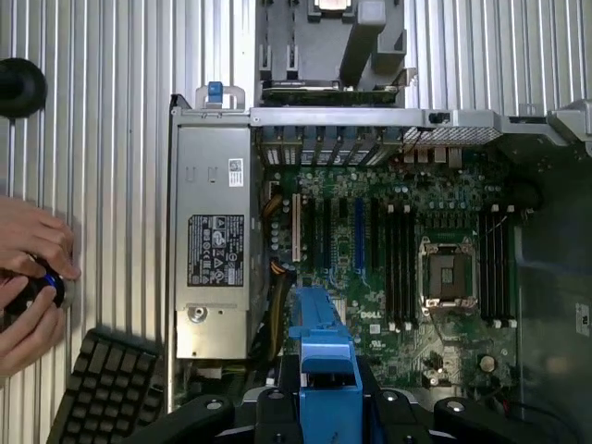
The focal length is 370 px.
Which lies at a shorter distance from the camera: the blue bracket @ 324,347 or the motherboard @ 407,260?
blue bracket
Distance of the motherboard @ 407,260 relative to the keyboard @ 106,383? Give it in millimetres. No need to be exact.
408
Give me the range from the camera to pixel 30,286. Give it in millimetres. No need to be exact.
443
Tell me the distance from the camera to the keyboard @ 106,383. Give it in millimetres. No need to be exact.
446
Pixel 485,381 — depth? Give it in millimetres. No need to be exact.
470
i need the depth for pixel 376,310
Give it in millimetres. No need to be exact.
470
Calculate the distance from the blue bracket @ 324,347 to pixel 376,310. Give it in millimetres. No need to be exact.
360
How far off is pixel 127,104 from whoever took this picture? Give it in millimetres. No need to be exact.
497
